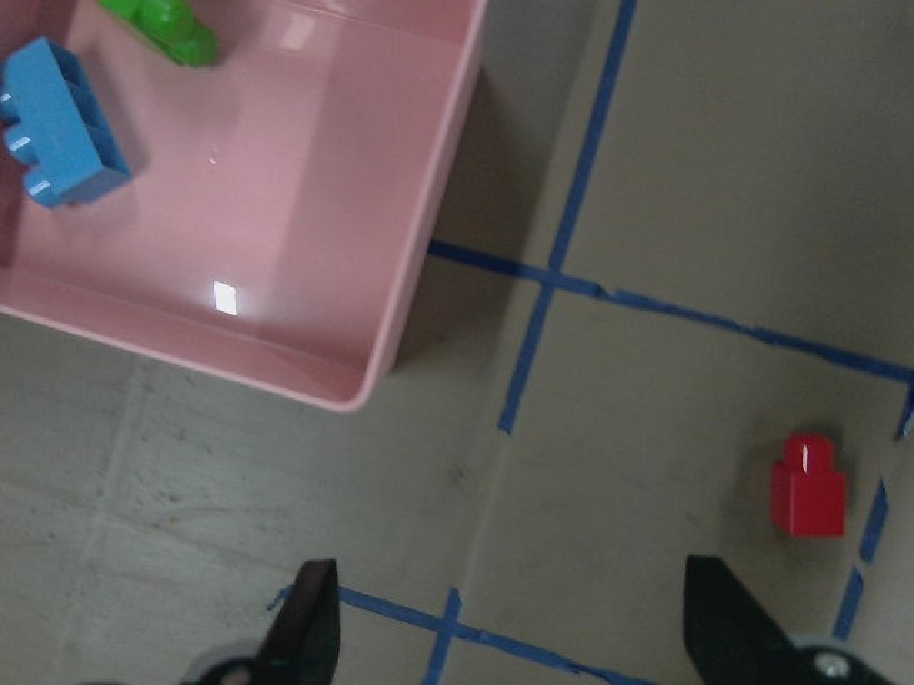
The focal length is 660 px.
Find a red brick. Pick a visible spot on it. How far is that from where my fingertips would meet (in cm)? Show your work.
Where the fingertips would meet: pixel (508, 581), depth ≈ 16.0 cm
Red brick: pixel (810, 490), depth ≈ 38.4 cm
Forward = object depth − fingertip depth = 38.4 − 16.0 = 22.4 cm
Right of the fingertips ≈ 19.1 cm
Down from the fingertips ≈ 2.8 cm
Total distance = √(forward² + right² + down²) = √(22.4² + 19.1² + 2.8²) = 29.6 cm
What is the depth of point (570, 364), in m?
0.42
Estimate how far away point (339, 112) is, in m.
0.43
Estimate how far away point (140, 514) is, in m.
0.45
